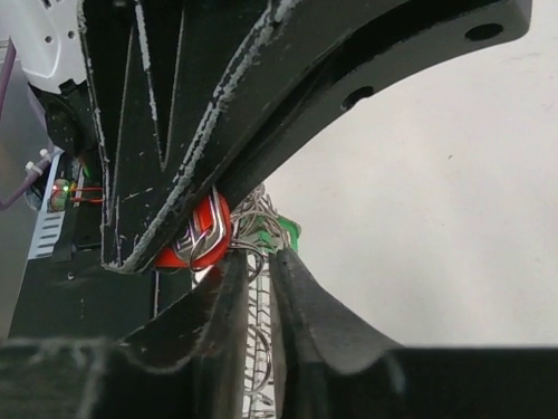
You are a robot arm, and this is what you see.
**Question:** Say the depth of the spot at [19, 115]. No need to be exact.
**Answer:** 0.60 m.

**Question:** Can you see whether the spot at [195, 230] or the spot at [337, 272] is farther from the camera?
**Answer:** The spot at [337, 272].

**Question:** am i right that the spot at [44, 97] is further from camera than the spot at [493, 168]
Yes or no?
**Answer:** No.

**Question:** Could you tell me how far apart the spot at [236, 44] and the spot at [530, 88] really are? No need to be exact.
**Answer:** 0.55 m.

**Question:** So how far is the spot at [19, 115] from the spot at [493, 168]? No need to be exact.
**Answer:** 0.57 m.

**Question:** What's the depth to the spot at [530, 88]? No need to be exact.
**Answer:** 0.57 m.

